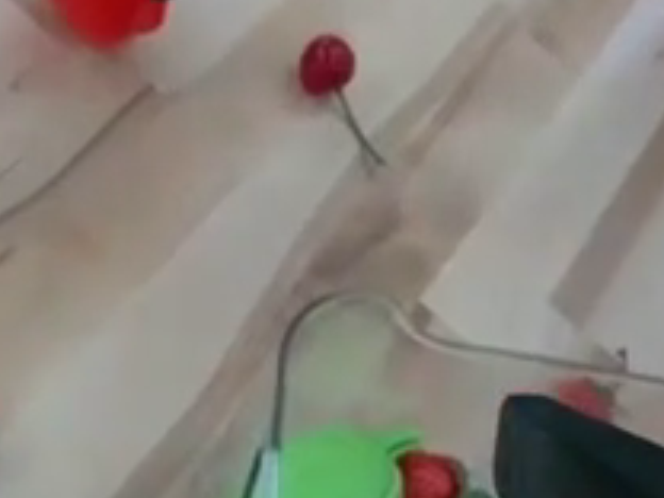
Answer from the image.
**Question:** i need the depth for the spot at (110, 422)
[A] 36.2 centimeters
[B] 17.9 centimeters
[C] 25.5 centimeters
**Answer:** [A] 36.2 centimeters

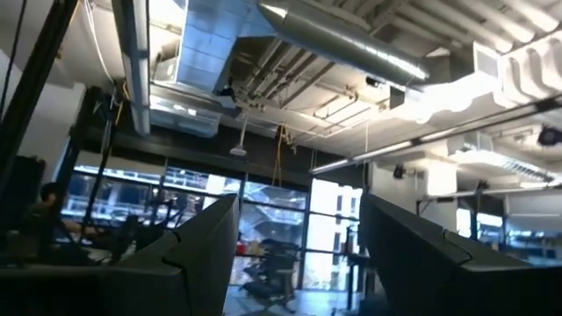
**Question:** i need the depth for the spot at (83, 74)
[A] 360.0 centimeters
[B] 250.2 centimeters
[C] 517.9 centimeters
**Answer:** [A] 360.0 centimeters

